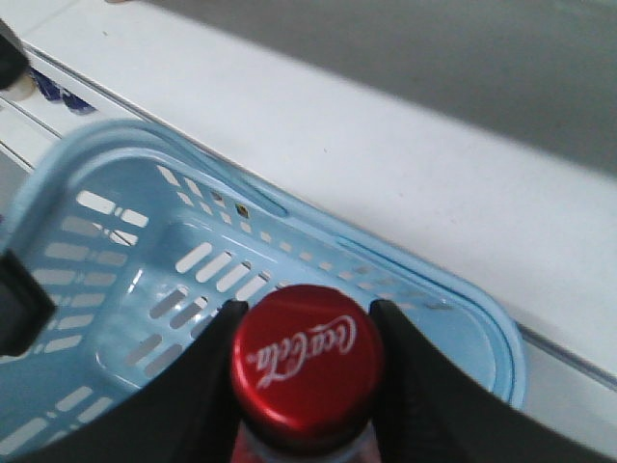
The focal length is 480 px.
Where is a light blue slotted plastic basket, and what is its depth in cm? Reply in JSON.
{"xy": [140, 231], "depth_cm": 38.3}
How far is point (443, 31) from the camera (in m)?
0.524
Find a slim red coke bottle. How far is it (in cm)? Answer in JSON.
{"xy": [307, 356], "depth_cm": 8.2}
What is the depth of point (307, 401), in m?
0.075
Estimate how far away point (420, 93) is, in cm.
46.6
